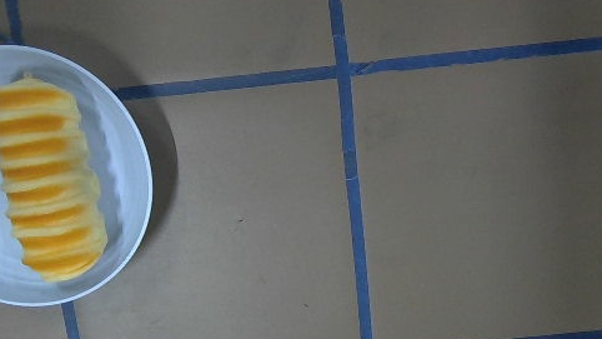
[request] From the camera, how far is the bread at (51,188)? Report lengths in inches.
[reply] roughly 16.6 in
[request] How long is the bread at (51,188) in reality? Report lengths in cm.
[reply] roughly 15.2 cm
